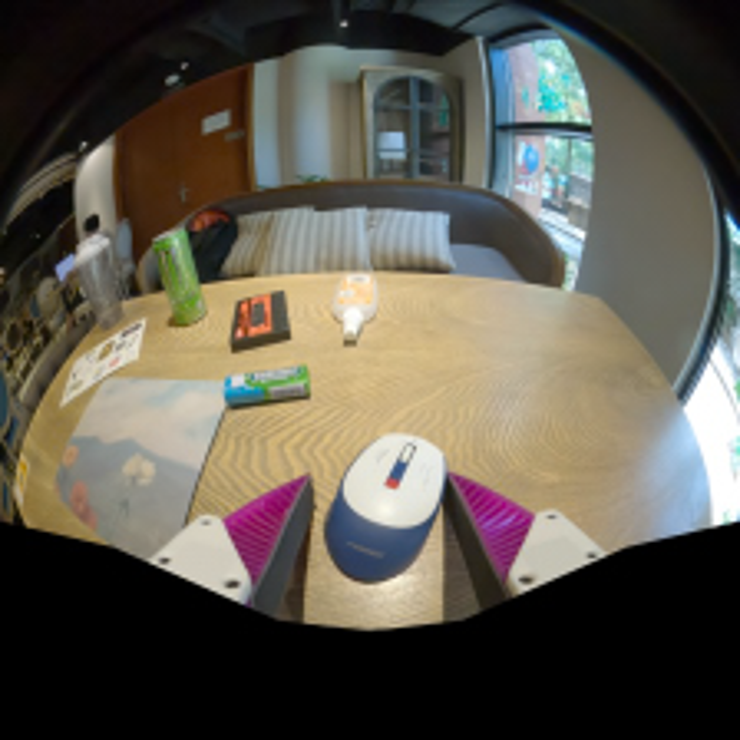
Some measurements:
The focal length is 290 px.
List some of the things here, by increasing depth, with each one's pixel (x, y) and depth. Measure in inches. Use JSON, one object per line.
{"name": "blue and green package", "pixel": [295, 381], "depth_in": 10.3}
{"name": "green can", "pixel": [176, 265], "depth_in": 13.0}
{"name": "black and orange cassette tape", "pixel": [262, 318], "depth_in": 14.1}
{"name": "white glue bottle", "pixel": [355, 305], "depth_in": 14.2}
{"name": "striped pillow", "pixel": [398, 239], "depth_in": 41.4}
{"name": "striped pillow", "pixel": [332, 239], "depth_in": 42.2}
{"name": "black backpack", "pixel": [209, 246], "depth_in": 44.2}
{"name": "striped pillow", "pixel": [246, 252], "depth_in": 45.2}
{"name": "gray sofa", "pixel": [490, 236], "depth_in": 47.1}

